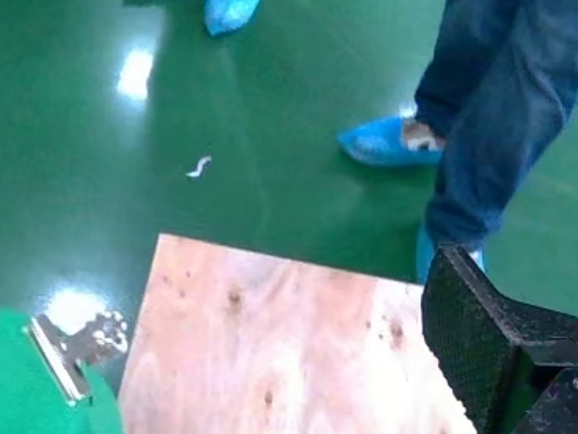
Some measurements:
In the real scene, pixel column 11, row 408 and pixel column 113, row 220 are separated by 31.6 inches, point to point.
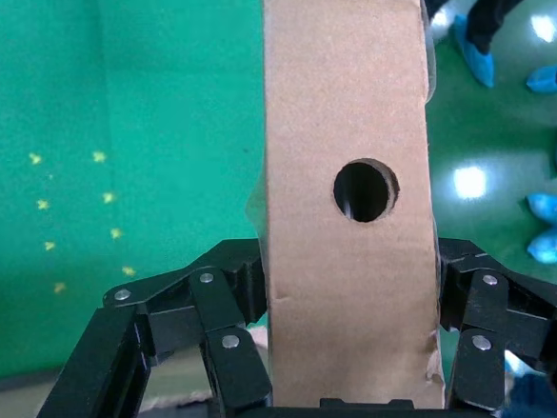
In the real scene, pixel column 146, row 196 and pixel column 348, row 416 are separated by 21.4 inches, point to point.
